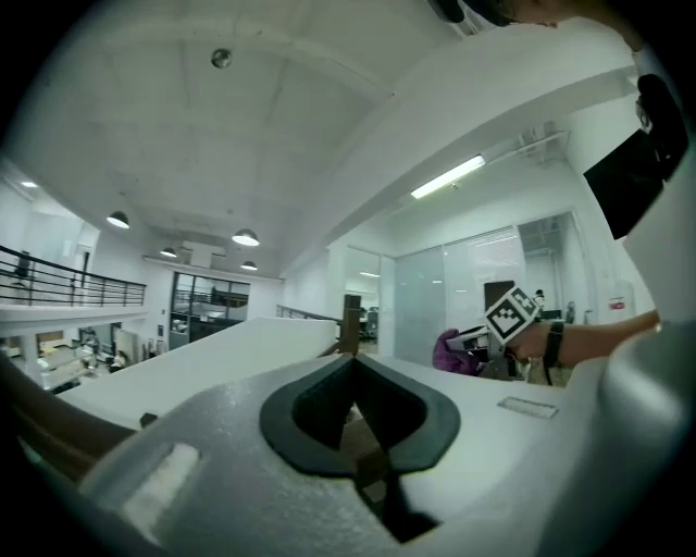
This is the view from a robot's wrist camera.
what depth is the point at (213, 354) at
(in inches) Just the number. 41.5
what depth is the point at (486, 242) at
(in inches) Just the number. 80.3
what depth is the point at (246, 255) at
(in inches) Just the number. 220.2
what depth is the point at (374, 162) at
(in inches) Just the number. 57.7
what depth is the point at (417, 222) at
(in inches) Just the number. 126.0
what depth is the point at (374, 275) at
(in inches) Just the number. 138.6
